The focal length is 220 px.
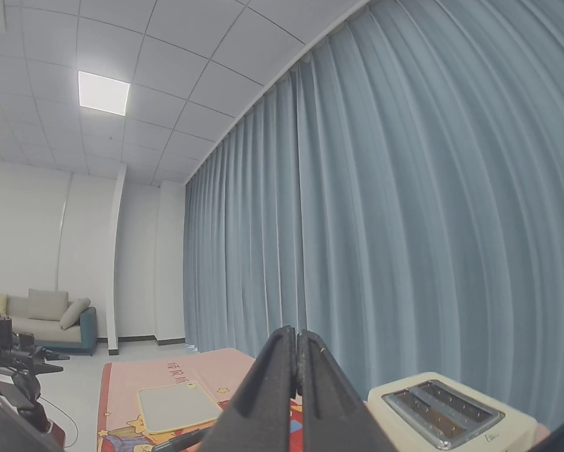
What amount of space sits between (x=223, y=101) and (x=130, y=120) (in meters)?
1.214

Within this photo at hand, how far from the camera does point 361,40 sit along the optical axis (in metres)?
1.174

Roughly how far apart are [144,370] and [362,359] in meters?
1.001

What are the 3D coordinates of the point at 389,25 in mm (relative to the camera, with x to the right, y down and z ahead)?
(653, -1250, 992)

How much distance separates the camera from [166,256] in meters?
3.667

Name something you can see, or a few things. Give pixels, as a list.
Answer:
- toaster [446, 421]

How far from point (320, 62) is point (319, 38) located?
0.236m

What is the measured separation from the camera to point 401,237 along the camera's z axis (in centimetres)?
90.3

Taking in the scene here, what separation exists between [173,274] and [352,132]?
11.901 feet

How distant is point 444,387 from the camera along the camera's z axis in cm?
23.7

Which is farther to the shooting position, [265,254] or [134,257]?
[134,257]

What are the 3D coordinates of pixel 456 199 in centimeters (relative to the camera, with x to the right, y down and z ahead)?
(69.4, -9.9, 73.9)

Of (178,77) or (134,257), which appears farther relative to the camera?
(134,257)

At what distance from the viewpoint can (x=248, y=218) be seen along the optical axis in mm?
2013

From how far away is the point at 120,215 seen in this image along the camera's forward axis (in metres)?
3.560

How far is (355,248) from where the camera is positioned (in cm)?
116.5

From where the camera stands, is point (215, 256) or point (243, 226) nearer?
point (243, 226)

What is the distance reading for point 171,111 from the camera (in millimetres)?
2254
